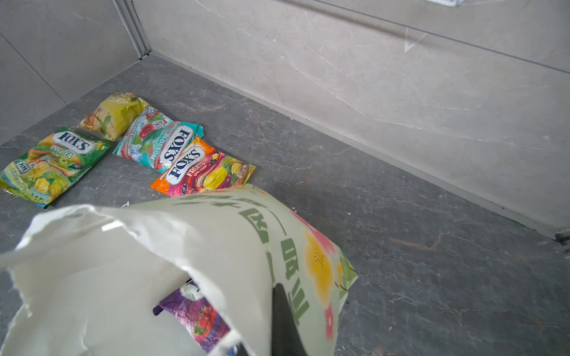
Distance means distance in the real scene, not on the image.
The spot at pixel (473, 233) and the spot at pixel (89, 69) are 1024mm apart.
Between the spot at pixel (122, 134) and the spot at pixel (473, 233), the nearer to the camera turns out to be the spot at pixel (473, 233).
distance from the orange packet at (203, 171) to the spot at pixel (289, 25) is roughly 314mm
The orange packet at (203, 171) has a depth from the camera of 387mm.
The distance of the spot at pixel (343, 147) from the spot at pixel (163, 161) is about 394mm.
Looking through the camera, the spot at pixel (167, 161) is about 408mm away.
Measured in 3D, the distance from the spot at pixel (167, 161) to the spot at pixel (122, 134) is 146mm.
